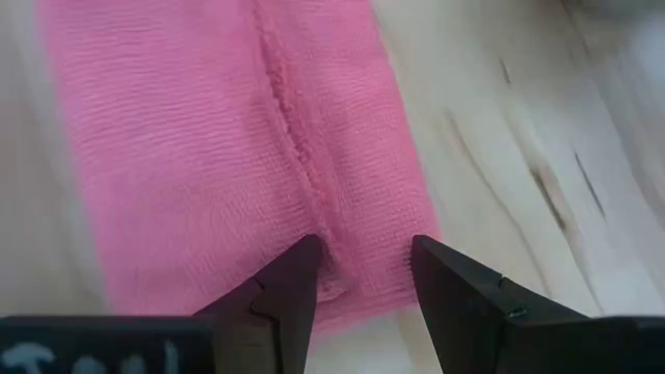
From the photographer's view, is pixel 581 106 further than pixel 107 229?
Yes

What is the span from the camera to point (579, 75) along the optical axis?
152 mm

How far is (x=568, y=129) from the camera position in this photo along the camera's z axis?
147 mm

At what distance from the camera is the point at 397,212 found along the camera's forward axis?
12.2 cm

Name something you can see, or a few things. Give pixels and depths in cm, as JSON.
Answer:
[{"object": "ridge", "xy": [293, 145], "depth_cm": 12.2}]

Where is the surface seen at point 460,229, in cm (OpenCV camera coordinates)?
(5.0, 1.6, 13.3)

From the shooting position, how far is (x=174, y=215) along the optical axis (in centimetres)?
11.4

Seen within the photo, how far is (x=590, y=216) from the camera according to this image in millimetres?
141

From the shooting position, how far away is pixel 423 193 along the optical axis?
5.04 inches

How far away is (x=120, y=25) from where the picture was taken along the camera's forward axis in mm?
120

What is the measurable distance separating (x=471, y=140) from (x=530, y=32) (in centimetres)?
6.3

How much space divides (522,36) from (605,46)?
0.042m

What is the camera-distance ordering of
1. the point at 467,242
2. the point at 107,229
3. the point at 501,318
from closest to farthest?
1. the point at 501,318
2. the point at 107,229
3. the point at 467,242

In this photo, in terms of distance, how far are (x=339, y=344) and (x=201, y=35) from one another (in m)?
0.124

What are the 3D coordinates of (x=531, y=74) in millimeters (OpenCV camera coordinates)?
(88, -51, 149)

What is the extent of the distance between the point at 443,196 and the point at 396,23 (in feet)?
0.255

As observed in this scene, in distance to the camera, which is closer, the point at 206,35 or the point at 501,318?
the point at 501,318

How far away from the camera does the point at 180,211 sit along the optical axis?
114 millimetres
